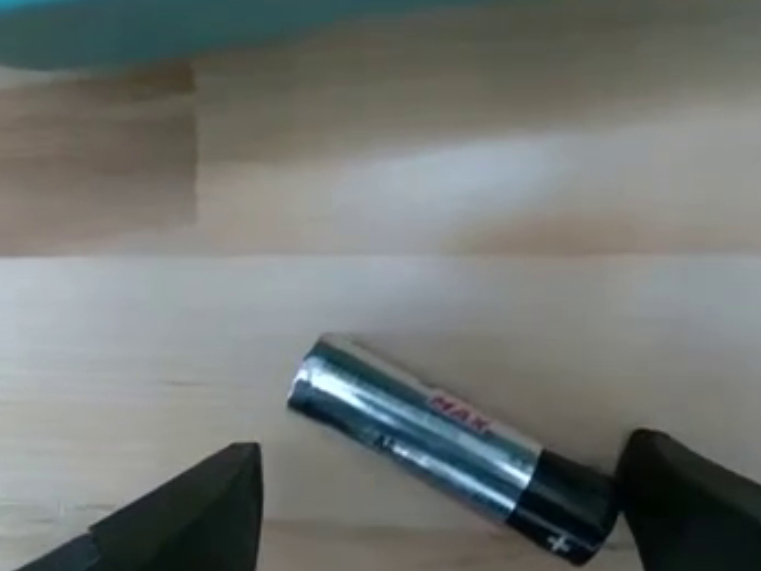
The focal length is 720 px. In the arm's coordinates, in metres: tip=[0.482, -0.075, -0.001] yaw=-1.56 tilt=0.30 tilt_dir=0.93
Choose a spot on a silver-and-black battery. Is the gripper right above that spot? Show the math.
Silver-and-black battery: pixel (452, 450)
Spot straight below the gripper: (446, 475)
Gap right in the picture ≈ 0.001 m
Gap up in the picture ≈ 0.007 m
Picture right, in the arm's axes = (cos(yaw), sin(yaw)) = (cos(-1.56), sin(-1.56)) = (0.011, -1.000)
Picture up, in the arm's axes = (-sin(yaw), cos(yaw)) = (1.000, 0.011)
Move = gap right * picture right + gap up * picture up = 0.001 * (0.011, -1.000) + 0.007 * (1.000, 0.011) = (0.007, -0.001) m
Goal = tip + move = (0.482, -0.075) + (0.007, -0.001) = (0.489, -0.076) m
Distance to move = sqrt(0.007^2 + (-0.001)^2) = 0.007 m
Lined up (within 0.02 m)? 0.007 < 0.02, so yes
